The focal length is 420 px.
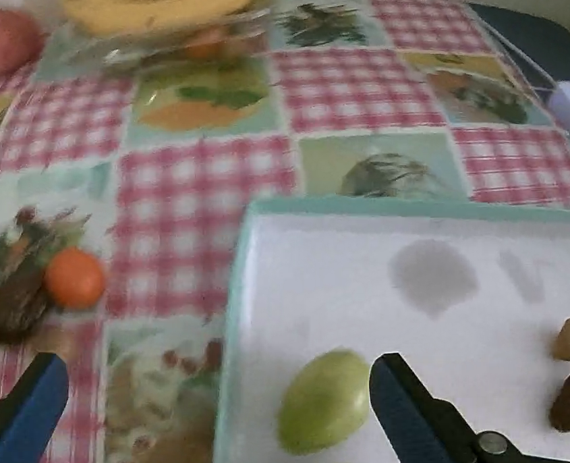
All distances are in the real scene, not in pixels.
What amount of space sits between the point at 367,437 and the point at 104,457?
0.446 ft

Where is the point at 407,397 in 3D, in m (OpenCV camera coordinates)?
(0.030, 0.038, 0.089)

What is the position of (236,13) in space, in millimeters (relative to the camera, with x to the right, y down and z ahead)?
(-35, -184, 313)

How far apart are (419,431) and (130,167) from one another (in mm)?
253

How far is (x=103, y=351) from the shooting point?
8.20 inches

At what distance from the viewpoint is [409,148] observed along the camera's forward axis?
11.15 inches

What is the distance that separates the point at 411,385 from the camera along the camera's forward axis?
0.307 ft

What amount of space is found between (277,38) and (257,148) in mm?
159

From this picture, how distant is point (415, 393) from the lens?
0.09 meters

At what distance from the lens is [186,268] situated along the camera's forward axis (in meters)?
0.24

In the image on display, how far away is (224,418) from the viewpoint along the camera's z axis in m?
0.17

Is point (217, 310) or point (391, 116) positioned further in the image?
point (391, 116)

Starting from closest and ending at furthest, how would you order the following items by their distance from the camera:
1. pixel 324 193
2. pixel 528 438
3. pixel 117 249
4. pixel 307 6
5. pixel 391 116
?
pixel 528 438
pixel 117 249
pixel 324 193
pixel 391 116
pixel 307 6

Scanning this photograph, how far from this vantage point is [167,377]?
0.20 meters

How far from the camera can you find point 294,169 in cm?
27.2

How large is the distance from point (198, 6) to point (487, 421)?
0.35 m

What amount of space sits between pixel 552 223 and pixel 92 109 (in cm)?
36.0

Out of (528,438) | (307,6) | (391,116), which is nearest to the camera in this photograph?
(528,438)

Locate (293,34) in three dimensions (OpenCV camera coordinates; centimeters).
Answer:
(1.4, -19.4, 37.6)

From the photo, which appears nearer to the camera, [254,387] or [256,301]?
[254,387]

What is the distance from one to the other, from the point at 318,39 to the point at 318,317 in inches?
10.86

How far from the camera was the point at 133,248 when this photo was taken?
0.24 metres

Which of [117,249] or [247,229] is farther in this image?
[117,249]
